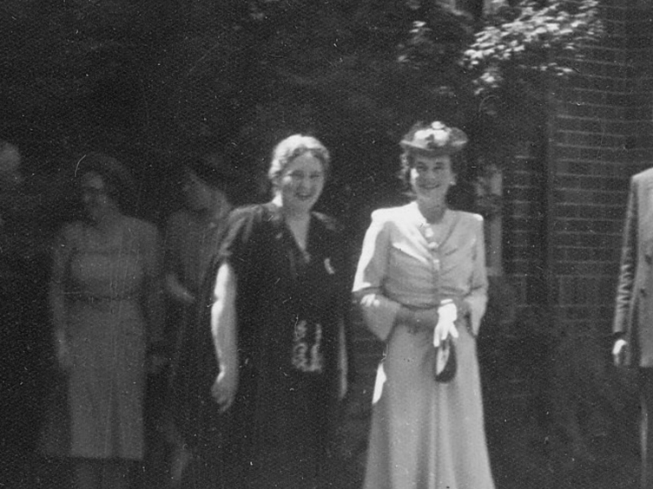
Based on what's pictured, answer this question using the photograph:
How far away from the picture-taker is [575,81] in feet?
39.0

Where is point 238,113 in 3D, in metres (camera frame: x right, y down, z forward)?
(-0.38, -0.57, 10.16)

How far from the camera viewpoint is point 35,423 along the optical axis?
10.1 meters

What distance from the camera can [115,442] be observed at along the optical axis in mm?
10163

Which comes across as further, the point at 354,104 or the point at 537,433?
the point at 537,433

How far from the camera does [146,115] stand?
10237 mm

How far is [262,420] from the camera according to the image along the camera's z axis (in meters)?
8.87

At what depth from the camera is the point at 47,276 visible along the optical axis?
33.4 ft

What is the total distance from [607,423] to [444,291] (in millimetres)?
4057

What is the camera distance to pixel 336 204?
10682 mm

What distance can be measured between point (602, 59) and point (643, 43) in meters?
0.30

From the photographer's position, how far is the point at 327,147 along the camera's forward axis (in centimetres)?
1046

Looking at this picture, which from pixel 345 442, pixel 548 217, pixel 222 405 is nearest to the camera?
pixel 222 405

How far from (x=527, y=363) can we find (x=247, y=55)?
10.8 ft

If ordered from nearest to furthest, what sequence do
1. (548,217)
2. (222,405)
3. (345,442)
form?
(222,405)
(345,442)
(548,217)

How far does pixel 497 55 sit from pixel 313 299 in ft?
7.26

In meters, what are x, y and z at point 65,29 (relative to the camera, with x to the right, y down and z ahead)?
(-1.03, -0.85, 9.29)

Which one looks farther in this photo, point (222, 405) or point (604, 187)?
point (604, 187)

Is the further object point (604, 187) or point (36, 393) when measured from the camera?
point (604, 187)

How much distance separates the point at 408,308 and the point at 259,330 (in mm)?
608

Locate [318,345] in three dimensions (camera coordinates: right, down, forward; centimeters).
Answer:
(-3, 39, 900)

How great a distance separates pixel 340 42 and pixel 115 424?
192 centimetres

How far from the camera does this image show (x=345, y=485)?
11.3m
